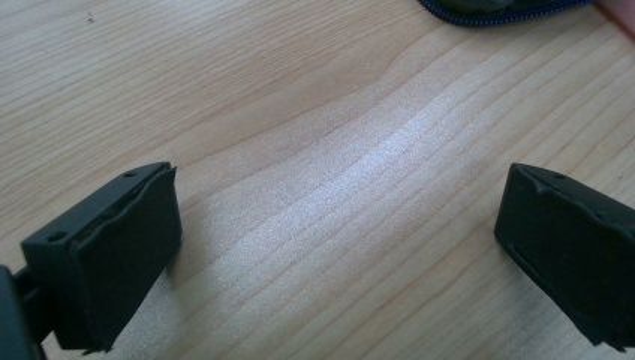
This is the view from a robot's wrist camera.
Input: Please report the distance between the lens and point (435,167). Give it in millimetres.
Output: 106 millimetres
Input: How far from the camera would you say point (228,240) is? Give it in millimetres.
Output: 96 millimetres
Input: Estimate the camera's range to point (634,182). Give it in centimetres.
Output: 10.5 centimetres
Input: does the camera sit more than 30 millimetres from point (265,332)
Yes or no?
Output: Yes
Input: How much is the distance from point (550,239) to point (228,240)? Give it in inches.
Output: 3.2 inches
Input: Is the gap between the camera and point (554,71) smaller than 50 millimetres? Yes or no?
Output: No
